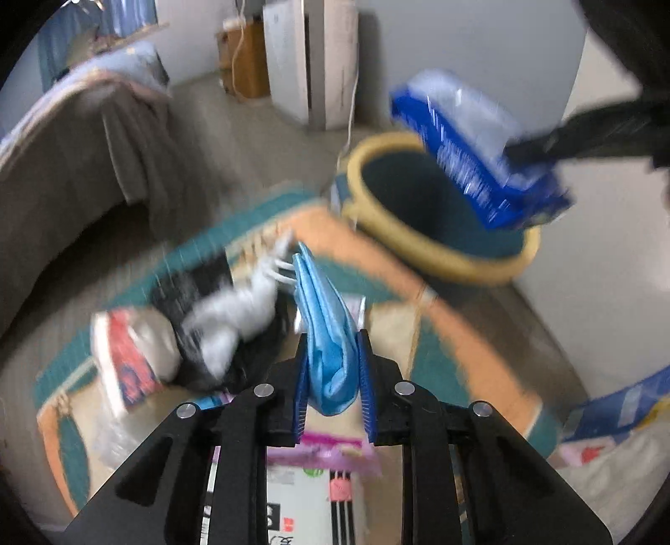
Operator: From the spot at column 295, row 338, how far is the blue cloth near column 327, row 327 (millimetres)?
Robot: 111 millimetres.
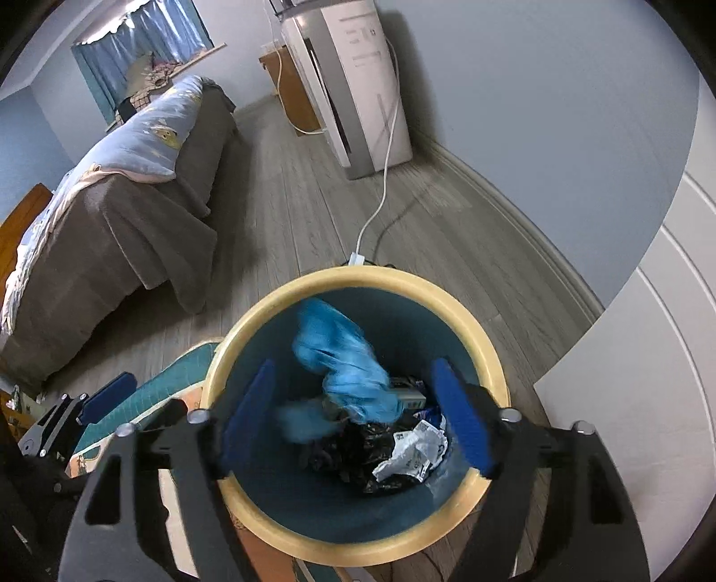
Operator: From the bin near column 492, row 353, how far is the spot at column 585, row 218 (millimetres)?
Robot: 336 millimetres.
